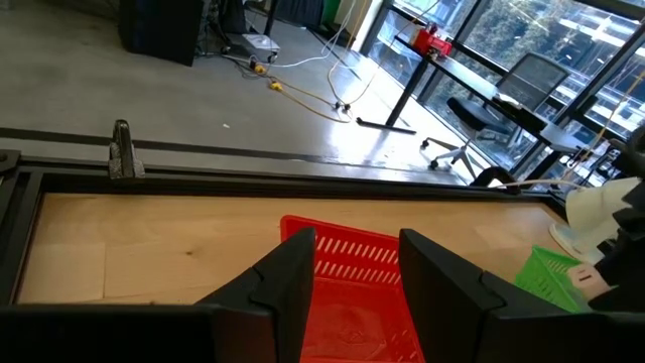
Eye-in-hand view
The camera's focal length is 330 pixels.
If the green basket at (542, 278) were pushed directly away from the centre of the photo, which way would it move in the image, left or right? right
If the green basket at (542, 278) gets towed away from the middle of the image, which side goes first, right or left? right
